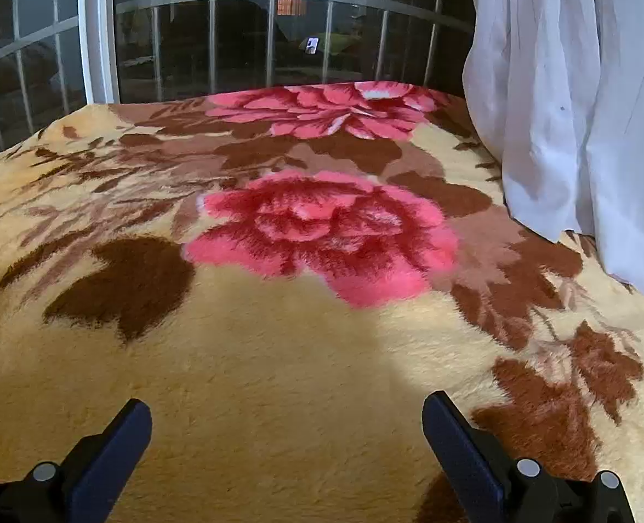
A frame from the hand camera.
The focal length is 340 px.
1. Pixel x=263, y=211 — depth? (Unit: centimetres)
about 25.5 cm
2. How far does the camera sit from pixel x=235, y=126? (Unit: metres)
about 0.405 m
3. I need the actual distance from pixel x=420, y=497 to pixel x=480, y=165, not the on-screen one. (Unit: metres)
about 0.414 m
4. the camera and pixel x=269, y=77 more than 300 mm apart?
yes
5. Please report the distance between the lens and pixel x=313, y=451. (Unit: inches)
about 4.5 in
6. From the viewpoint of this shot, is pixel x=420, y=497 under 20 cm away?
yes
